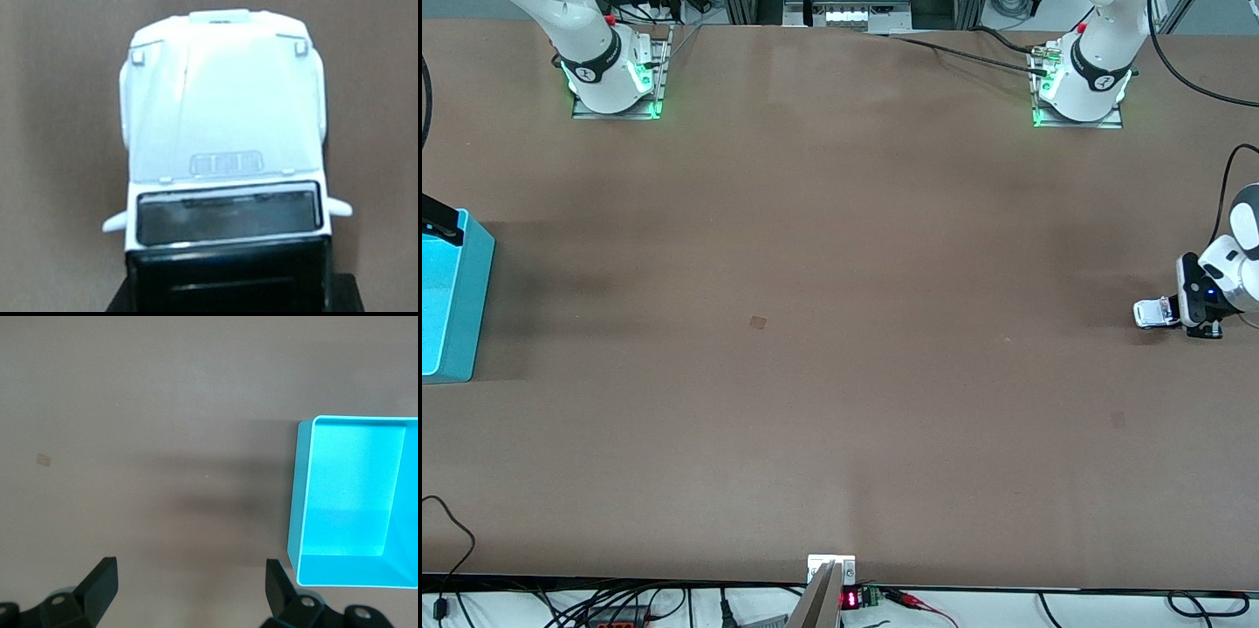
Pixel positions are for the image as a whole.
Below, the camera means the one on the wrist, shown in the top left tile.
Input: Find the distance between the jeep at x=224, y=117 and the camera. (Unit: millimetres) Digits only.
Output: 132
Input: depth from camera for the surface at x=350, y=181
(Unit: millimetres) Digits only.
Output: 163
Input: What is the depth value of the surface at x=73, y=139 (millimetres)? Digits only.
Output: 164
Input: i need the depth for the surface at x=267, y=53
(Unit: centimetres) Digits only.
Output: 13.2
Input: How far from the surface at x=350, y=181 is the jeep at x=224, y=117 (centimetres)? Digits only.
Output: 5.2
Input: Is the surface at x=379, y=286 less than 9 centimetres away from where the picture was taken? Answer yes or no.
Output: no
